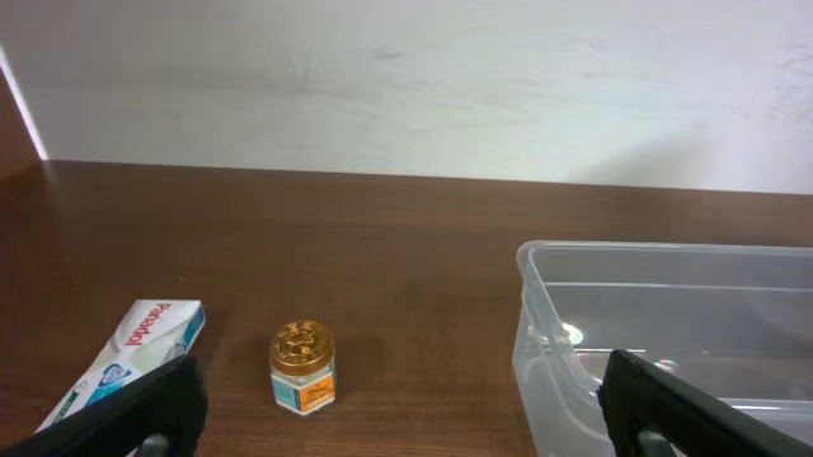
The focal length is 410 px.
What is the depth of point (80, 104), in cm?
59.1
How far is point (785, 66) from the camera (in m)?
0.546
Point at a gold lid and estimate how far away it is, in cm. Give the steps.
Location: (302, 340)
Edge pixels: (271, 348), (333, 348)
Size in the image = 333 − 271 = 62 px
Physical size ≈ 3.9 cm
Depth = focal length × physical size ÷ size in the image = 410 × 3.9 ÷ 62 = 25.8 cm
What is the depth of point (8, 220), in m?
0.470
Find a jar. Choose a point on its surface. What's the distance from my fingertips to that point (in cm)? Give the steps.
Where the fingertips would meet: at (405, 375), depth ≈ 9.5 cm
Jar: at (302, 368), depth ≈ 25.1 cm
Ahead = object depth − fingertip depth = 25.1 − 9.5 = 15.6 cm
Right of the fingertips ≈ -6.4 cm
Down from the fingertips ≈ 5.1 cm
Total distance = √(ahead² + right² + down²) = √(15.6² + (-6.4)² + 5.1²) = 17.6 cm
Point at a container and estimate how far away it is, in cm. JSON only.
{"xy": [704, 306], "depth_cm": 30.8}
